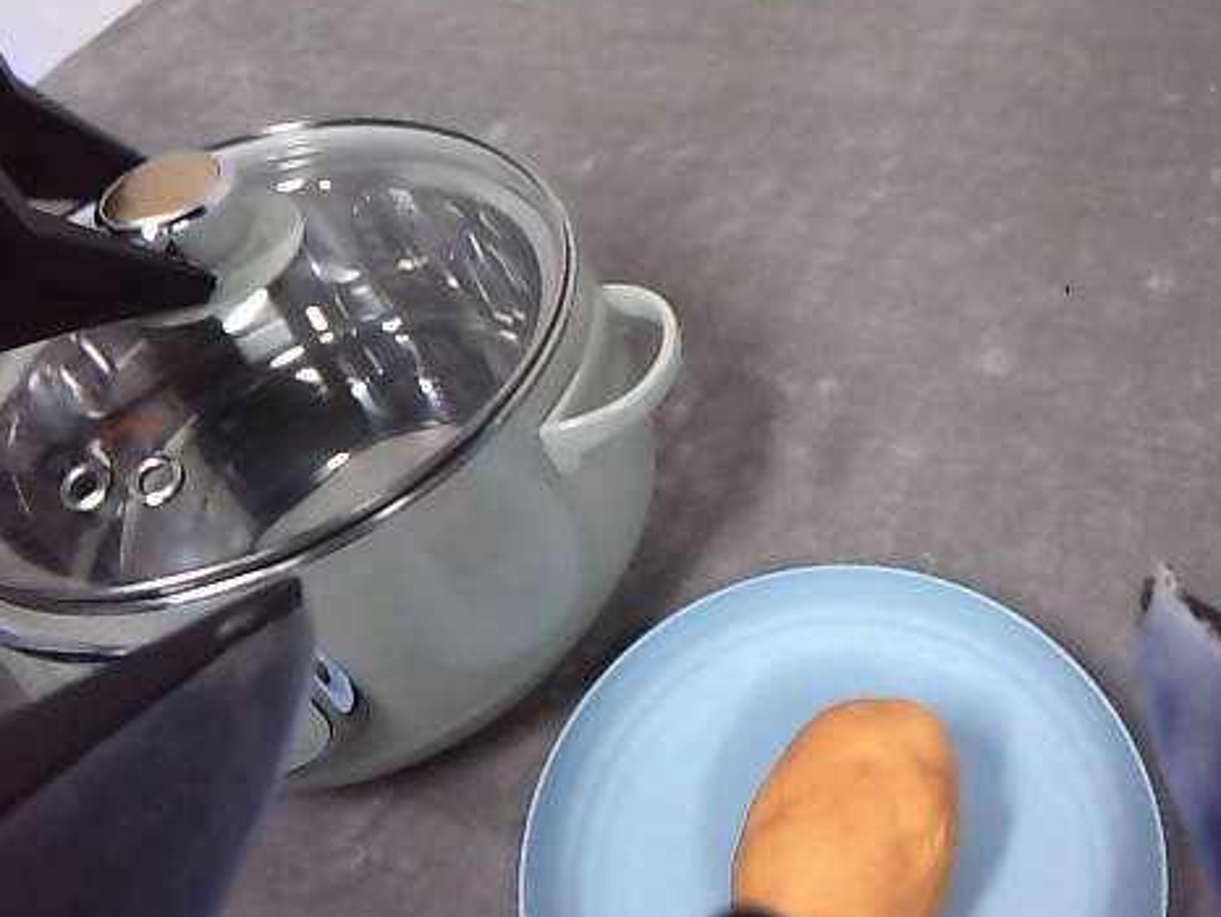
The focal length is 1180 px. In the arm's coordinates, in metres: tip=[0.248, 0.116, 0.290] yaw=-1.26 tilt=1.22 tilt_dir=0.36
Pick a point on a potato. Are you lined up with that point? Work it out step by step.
Potato: pixel (850, 831)
Spot straight below the gripper: below the picture
Offset right in the picture ≈ 0.006 m
Offset up in the picture ≈ 0.082 m
Picture right, in the arm's axes = (cos(yaw), sin(yaw)) = (cos(-1.26), sin(-1.26)) = (0.306, -0.952)
Picture up, in the arm's axes = (-sin(yaw), cos(yaw)) = (0.952, 0.306)
Move = offset right × picture right + offset up × picture up = 0.006 × (0.306, -0.952) + 0.082 × (0.952, 0.306) = (0.080, 0.019) m
Goal = tip + move = (0.248, 0.116) + (0.080, 0.019) = (0.328, 0.135) m
Length of the move = √(0.080² + 0.019²) = 0.082 m
Lined up (within 0.02 m)? 0.082 ≥ 0.02, so no
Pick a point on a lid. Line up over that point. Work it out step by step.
Lid: pixel (174, 451)
Spot straight below the gripper: below the picture
Offset right in the picture ≈ -0.252 m
Offset up in the picture ≈ 0.255 m
Picture right, in the arm's axes = (cos(yaw), sin(yaw)) = (cos(-1.26), sin(-1.26)) = (0.306, -0.952)
Picture up, in the arm's axes = (-sin(yaw), cos(yaw)) = (0.952, 0.306)
Move = offset right × picture right + offset up × picture up = -0.252 × (0.306, -0.952) + 0.255 × (0.952, 0.306) = (0.166, 0.318) m
Goal = tip + move = (0.248, 0.116) + (0.166, 0.318) = (0.414, 0.434) m
Length of the move = √(0.166² + 0.318²) = 0.359 m
Already lined up (within 0.02 m)? 0.359 ≥ 0.02, so no
